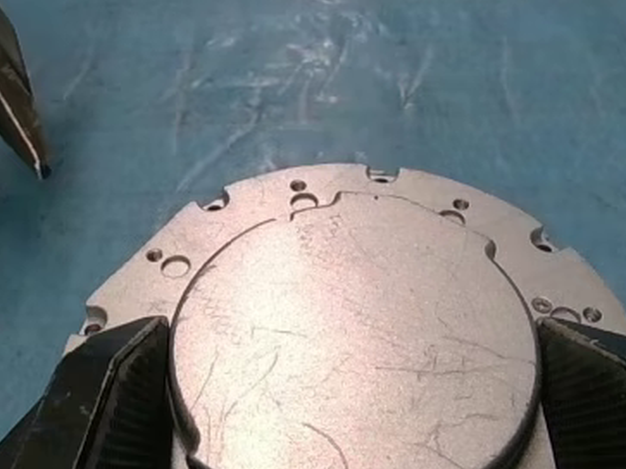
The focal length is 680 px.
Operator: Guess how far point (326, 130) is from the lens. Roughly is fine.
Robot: 22 centimetres
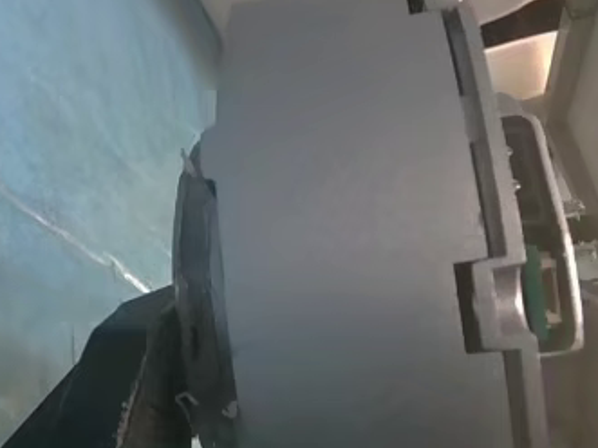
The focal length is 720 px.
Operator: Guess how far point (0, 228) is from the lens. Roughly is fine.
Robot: 22 centimetres
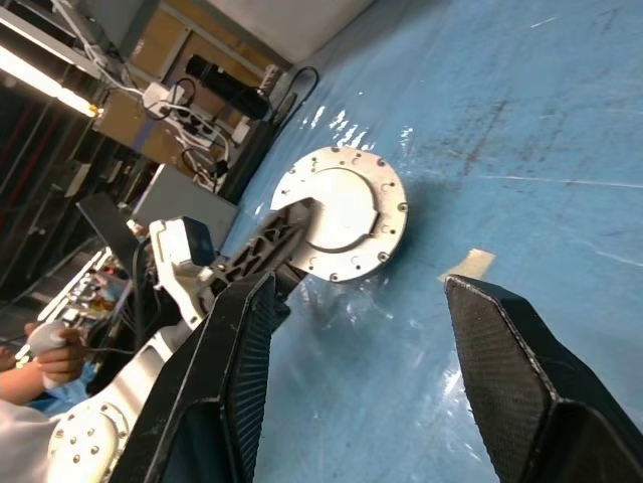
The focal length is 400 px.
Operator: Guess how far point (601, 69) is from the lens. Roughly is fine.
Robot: 21 centimetres
